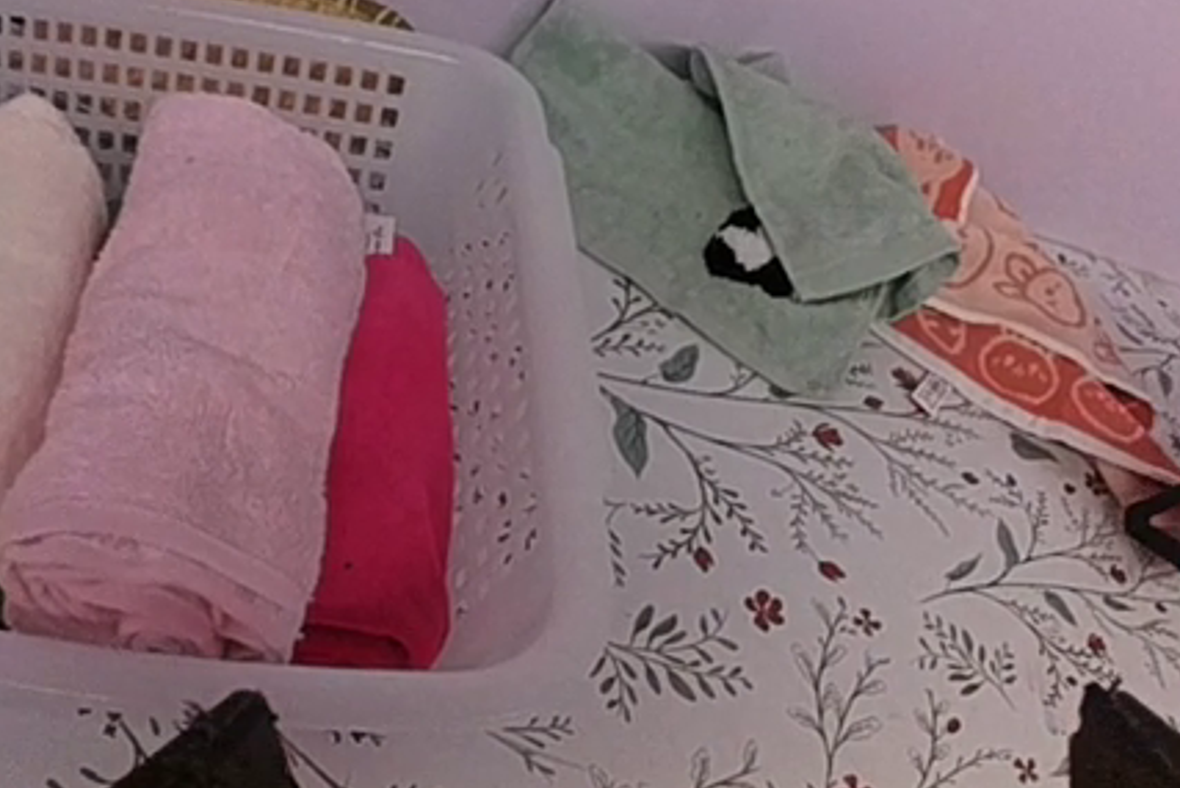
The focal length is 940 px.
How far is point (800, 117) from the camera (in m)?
0.496
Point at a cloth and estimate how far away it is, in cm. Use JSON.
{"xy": [161, 526], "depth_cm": 16.3}
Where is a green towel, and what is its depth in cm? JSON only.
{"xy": [664, 161], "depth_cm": 50.6}
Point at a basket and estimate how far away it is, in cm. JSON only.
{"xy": [429, 120], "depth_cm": 35.8}
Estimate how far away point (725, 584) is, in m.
0.349
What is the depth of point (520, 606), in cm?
21.7
